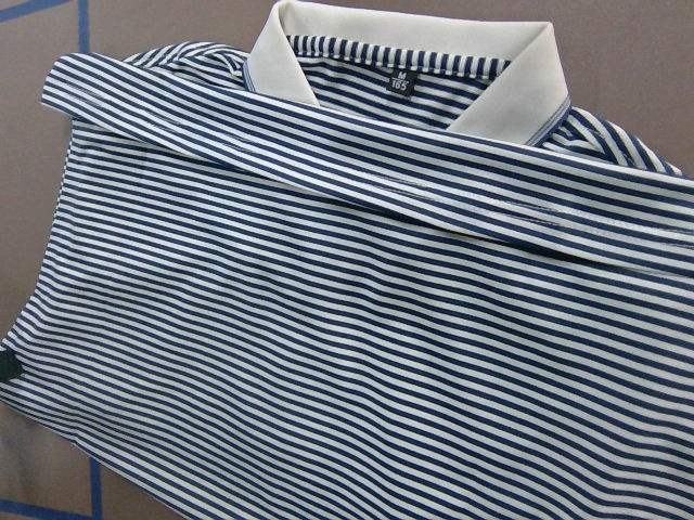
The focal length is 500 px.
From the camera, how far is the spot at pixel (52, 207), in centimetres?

38.0cm

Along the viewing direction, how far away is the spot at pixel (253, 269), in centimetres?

30.9cm

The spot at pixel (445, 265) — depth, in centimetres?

27.0cm

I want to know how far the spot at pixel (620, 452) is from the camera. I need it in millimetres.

248mm

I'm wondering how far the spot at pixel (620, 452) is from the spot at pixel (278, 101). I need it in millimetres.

267mm

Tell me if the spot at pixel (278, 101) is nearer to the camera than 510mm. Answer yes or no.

yes

